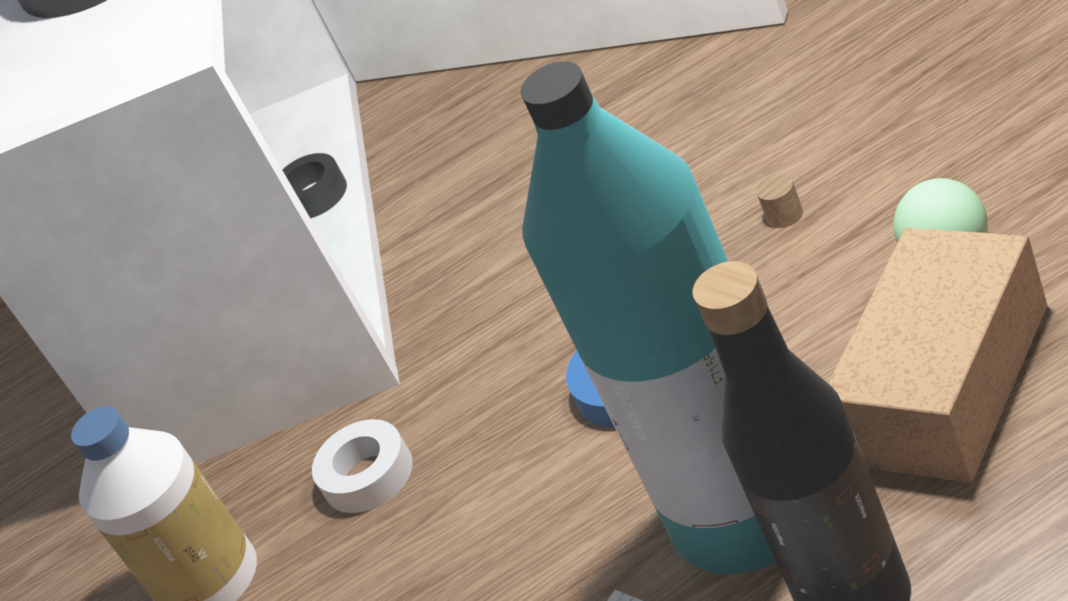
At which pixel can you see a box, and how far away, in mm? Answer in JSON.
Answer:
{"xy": [940, 350], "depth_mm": 1081}

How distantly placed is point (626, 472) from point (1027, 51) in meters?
0.401

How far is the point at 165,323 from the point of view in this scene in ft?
4.106

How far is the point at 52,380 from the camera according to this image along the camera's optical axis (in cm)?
145.1

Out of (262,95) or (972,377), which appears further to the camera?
(262,95)

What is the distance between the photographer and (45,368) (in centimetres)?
146.5

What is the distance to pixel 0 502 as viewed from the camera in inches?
54.01

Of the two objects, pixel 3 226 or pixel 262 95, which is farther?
pixel 262 95

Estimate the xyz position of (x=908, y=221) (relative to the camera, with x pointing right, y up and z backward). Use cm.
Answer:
(21.7, 4.6, -117.7)

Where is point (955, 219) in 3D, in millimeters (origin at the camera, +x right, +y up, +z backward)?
(242, 47, -1167)

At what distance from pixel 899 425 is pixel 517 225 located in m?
0.392

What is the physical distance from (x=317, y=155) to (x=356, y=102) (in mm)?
108

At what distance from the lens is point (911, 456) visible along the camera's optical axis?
108.8cm

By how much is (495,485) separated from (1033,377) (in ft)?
1.049

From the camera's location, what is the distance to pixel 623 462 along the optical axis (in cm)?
118.7

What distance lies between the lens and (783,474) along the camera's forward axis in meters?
0.952

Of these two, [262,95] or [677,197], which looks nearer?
[677,197]

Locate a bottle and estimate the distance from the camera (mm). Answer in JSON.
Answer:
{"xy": [160, 512], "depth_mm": 1164}

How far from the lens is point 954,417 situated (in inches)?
41.49
